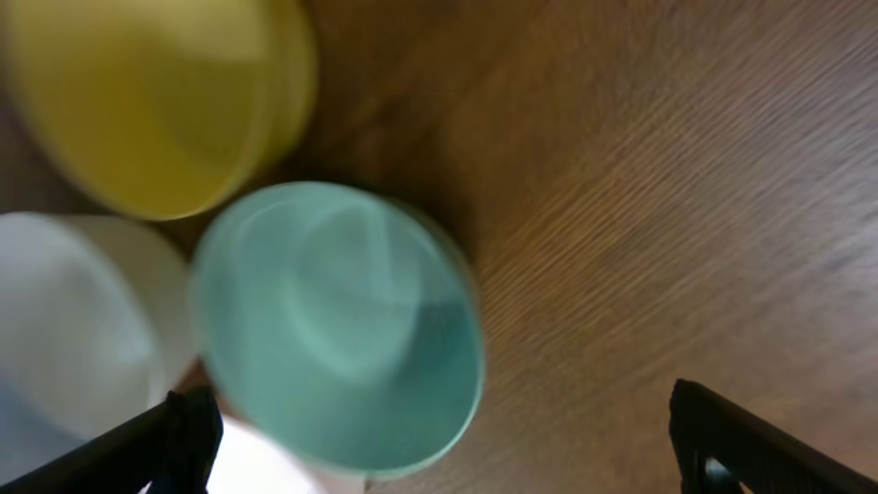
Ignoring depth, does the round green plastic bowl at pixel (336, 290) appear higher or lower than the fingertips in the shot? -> higher
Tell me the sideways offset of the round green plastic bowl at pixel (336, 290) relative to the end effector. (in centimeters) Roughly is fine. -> 5 cm left
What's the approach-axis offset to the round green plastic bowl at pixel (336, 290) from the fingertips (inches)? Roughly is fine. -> 4 in
